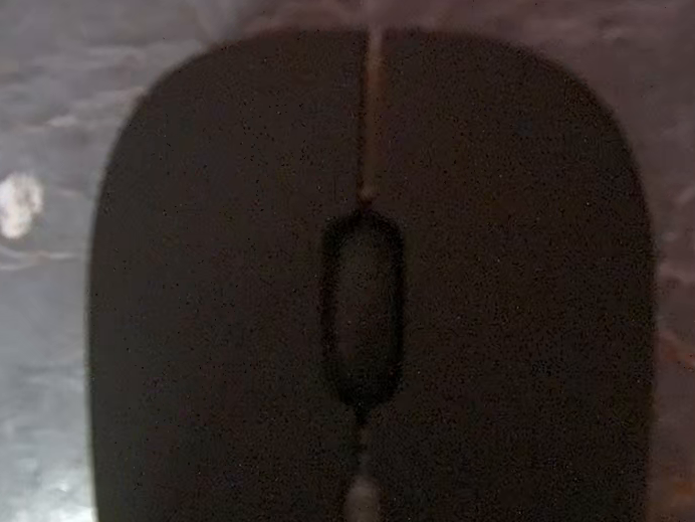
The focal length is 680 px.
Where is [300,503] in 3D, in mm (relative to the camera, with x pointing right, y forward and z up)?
(-4, 64, -22)

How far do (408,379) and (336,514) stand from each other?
1.4cm

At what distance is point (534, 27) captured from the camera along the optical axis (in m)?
0.075

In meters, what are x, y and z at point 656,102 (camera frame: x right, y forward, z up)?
(0.035, 0.074, 0.017)

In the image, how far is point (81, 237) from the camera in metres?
0.087

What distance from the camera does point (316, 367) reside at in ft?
0.207

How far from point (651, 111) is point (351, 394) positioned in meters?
0.045

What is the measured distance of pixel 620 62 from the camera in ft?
0.242

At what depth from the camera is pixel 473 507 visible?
6.2 centimetres

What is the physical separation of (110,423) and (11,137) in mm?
35

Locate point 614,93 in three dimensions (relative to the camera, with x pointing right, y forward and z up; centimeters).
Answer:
(3.0, 7.4, 1.7)

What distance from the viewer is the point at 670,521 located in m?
0.082

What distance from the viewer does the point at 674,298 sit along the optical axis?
7.7 centimetres

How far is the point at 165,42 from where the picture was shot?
8.2cm

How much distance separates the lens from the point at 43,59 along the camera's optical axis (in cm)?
8.4
